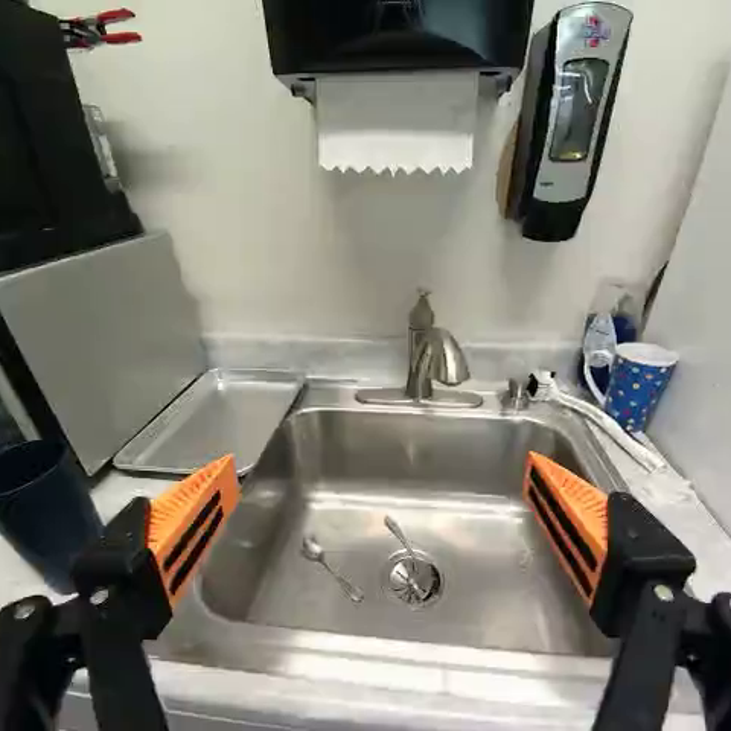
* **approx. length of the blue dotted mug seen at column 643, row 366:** 142 millimeters
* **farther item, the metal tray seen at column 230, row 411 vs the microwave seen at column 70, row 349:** the metal tray
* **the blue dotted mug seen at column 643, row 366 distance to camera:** 584 millimeters
